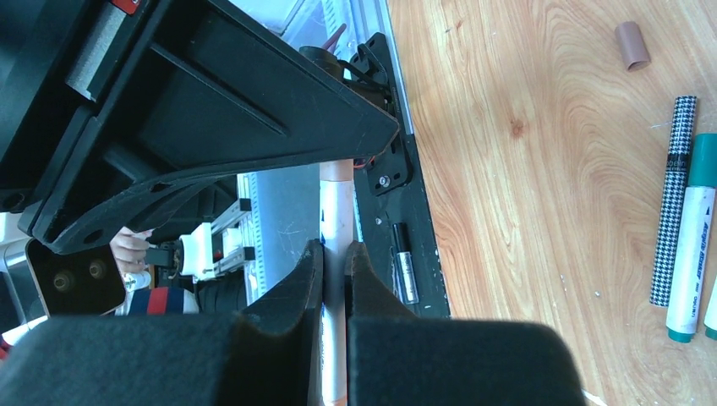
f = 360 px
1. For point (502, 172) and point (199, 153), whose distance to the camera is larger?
point (502, 172)
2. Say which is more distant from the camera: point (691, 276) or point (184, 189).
point (691, 276)
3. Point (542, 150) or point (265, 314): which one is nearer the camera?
point (265, 314)
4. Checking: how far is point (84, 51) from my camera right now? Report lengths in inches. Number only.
4.1
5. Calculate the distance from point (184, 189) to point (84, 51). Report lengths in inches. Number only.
2.3
